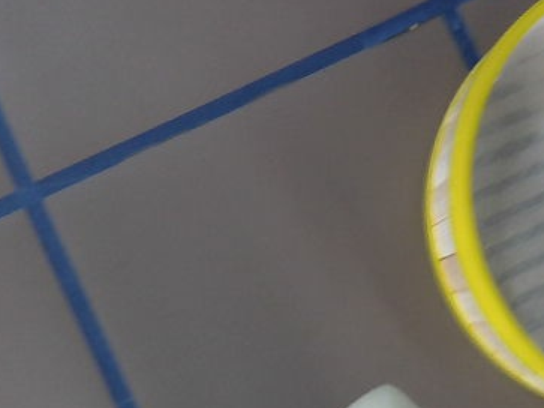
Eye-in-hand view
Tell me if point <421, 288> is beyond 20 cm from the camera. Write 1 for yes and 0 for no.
1

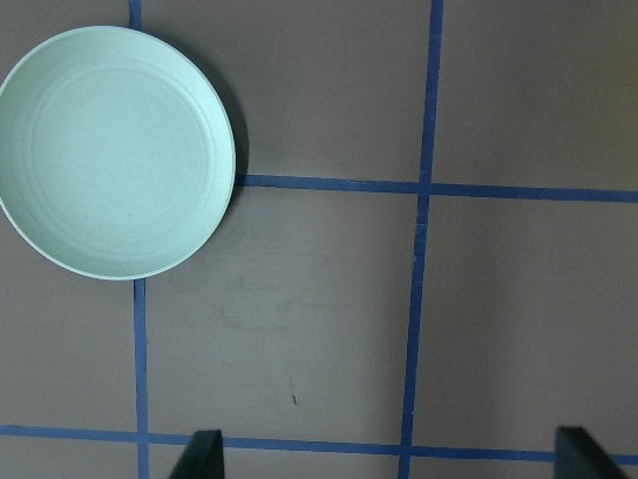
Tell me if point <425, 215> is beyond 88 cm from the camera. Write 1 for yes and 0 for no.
0

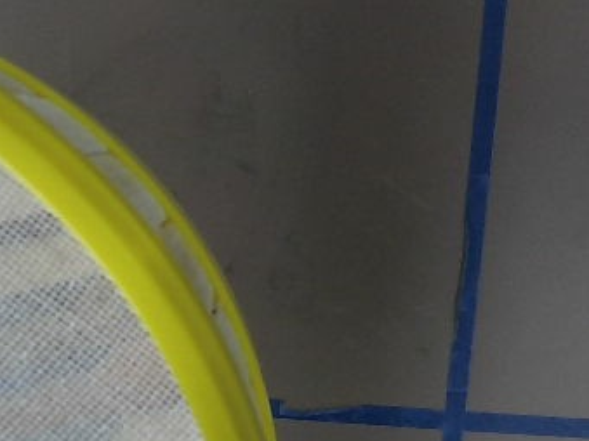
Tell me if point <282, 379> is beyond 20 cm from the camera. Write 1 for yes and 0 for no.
1

